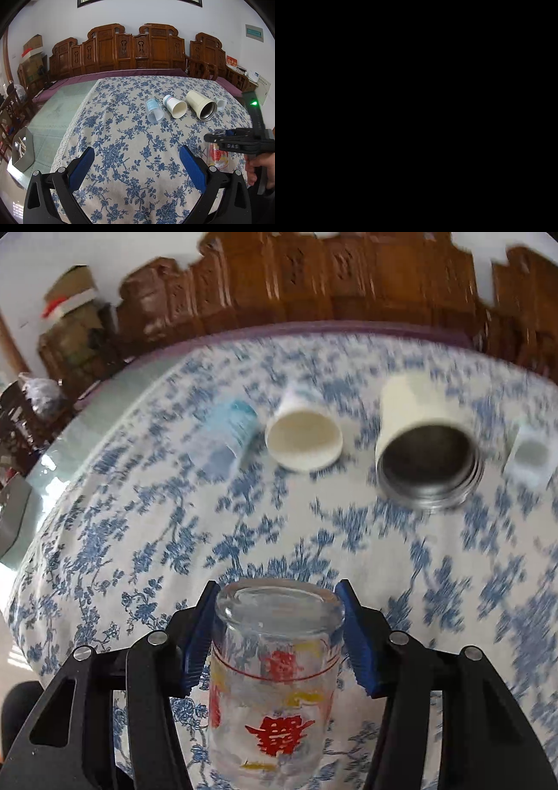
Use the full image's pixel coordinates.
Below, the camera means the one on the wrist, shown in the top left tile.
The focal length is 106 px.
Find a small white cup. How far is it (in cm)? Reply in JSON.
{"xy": [220, 102], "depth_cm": 39.1}
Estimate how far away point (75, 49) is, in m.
1.11
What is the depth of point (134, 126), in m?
0.36
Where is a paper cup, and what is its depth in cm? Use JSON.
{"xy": [175, 106], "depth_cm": 35.5}
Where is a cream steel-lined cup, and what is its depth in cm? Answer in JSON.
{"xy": [201, 105], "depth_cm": 32.7}
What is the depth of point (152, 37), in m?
1.08
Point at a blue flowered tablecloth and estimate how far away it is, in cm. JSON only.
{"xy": [120, 138], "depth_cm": 32.2}
